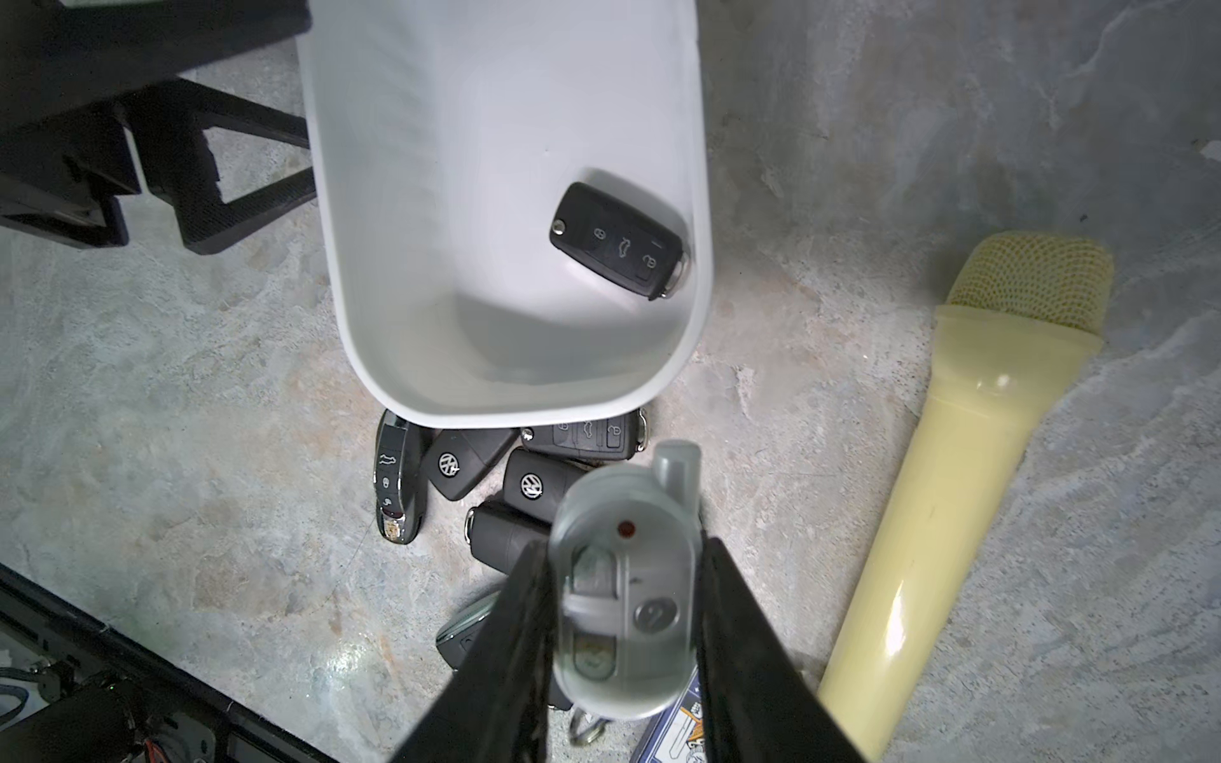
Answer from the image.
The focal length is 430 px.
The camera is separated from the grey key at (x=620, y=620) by 8.4 cm.
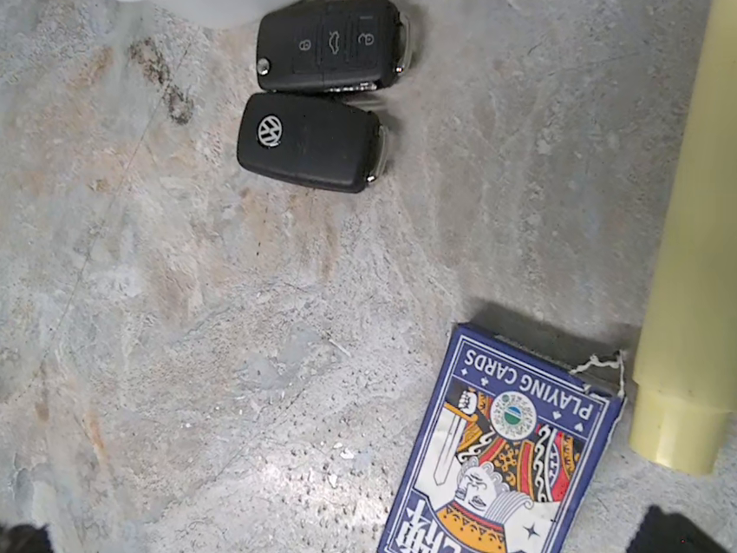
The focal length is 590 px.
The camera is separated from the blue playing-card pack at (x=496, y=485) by 20.5 cm.
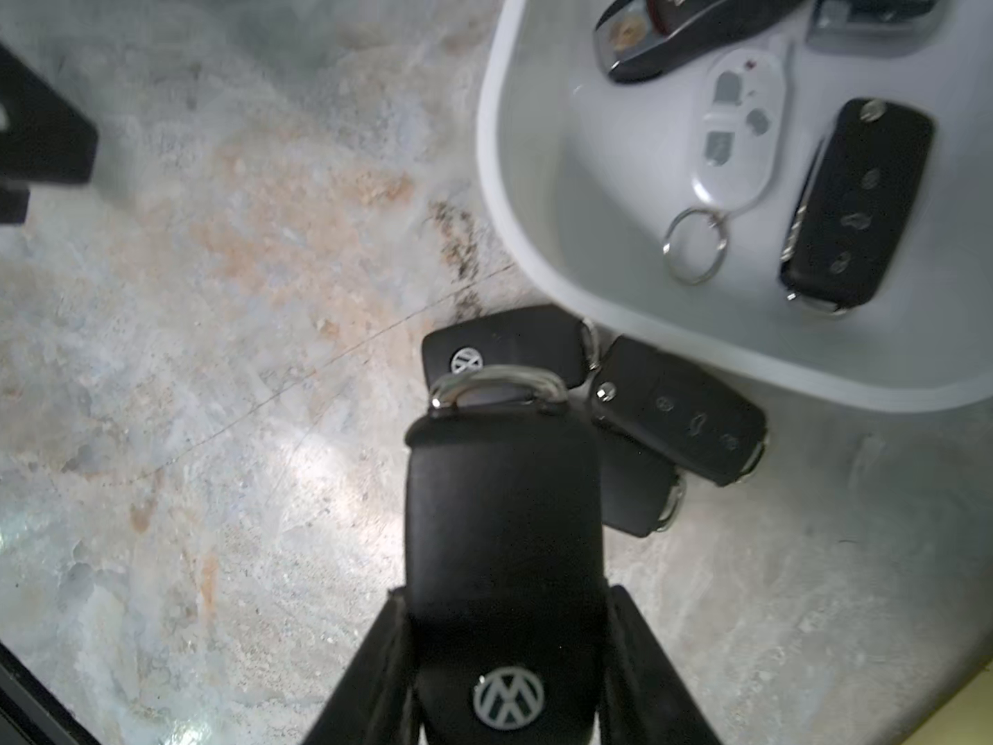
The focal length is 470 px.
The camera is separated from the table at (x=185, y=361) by 21.2 cm.
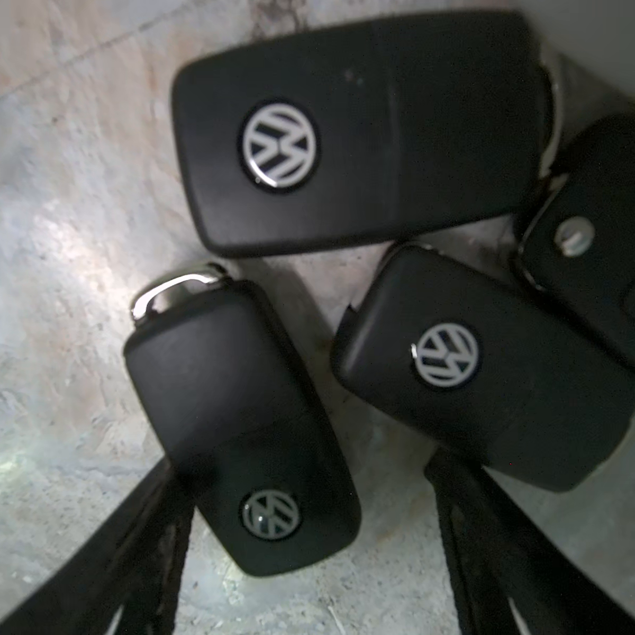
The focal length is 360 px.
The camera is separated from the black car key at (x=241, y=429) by 7.7 cm.
